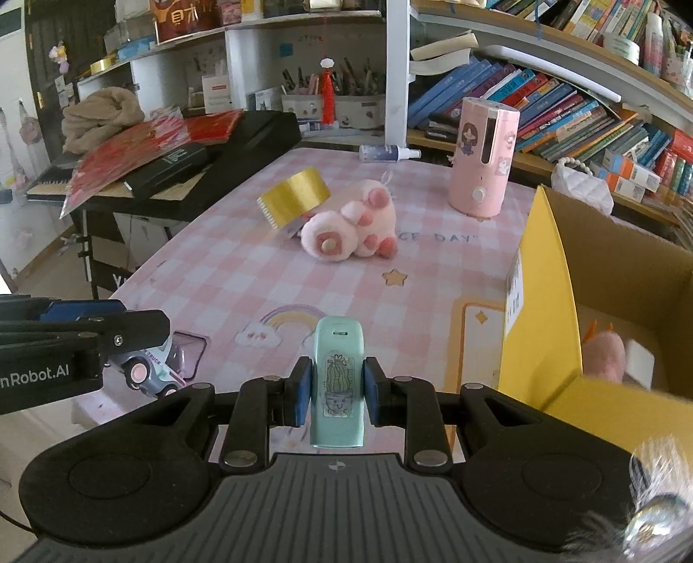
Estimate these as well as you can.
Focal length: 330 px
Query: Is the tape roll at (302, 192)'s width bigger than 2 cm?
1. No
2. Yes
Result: 2
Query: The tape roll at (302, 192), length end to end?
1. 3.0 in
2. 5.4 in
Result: 1
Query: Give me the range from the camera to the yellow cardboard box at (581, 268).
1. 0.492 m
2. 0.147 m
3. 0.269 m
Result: 3
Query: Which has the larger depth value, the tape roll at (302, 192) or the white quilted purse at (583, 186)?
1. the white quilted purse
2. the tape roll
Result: 1
